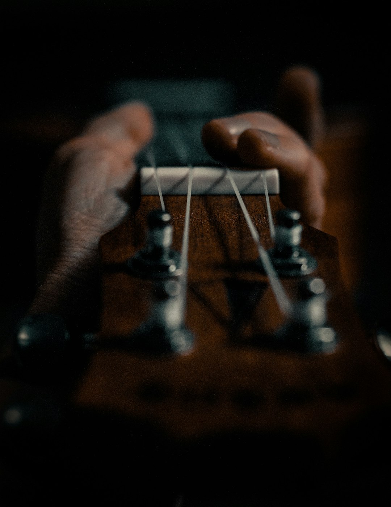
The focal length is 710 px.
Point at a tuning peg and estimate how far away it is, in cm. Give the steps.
Position in the image: (164, 323)
Edges: (156, 354), (174, 278)
Size in the image = sqrt((174 - 156)^2 + (354 - 278)^2) = 78 px
Actual size ≈ 1.8 cm
Distance = focal length * actual size / size in the image = 710 * 1.8 / 78 = 16.4 cm
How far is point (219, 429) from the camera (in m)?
0.15
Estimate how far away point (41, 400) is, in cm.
14.9
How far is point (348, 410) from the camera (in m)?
0.15
